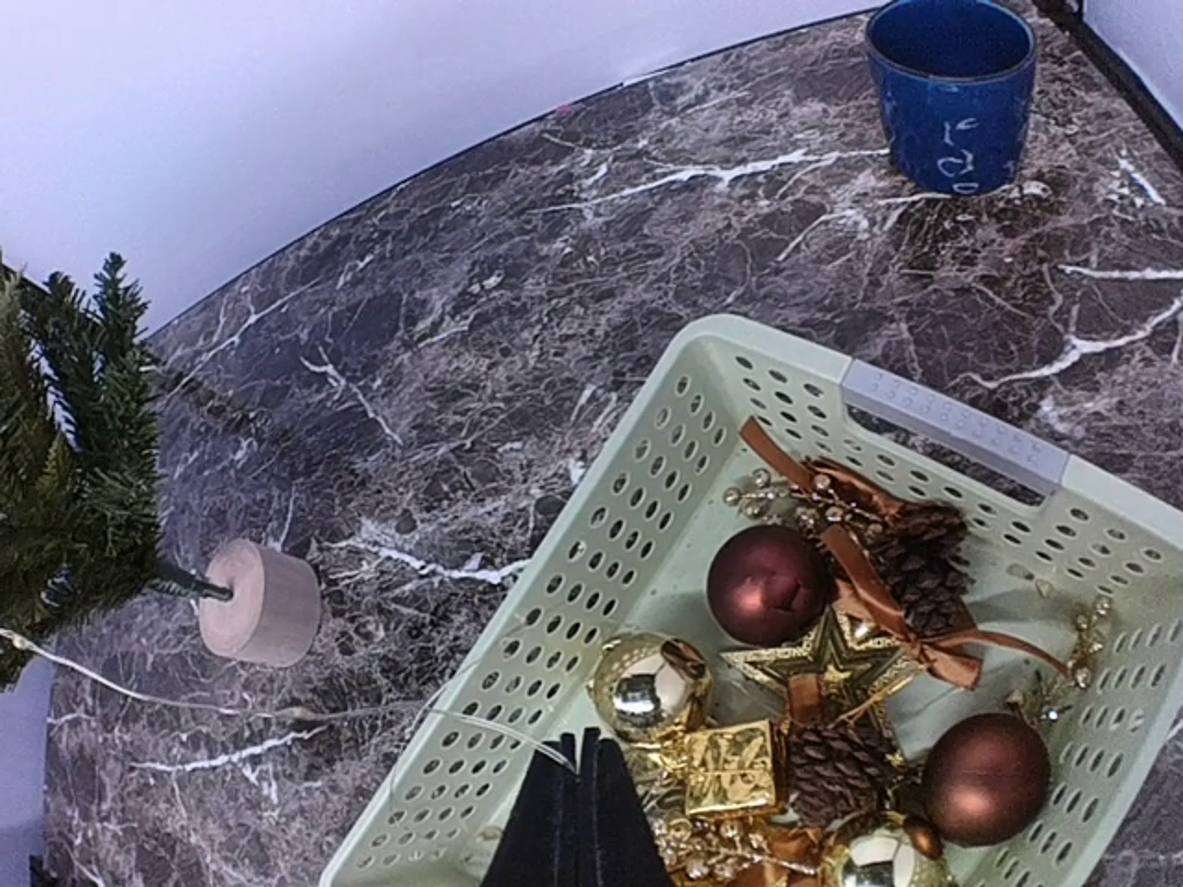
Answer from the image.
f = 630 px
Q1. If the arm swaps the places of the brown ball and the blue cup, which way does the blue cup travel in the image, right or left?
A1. left

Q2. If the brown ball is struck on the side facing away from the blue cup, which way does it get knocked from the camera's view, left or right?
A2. right

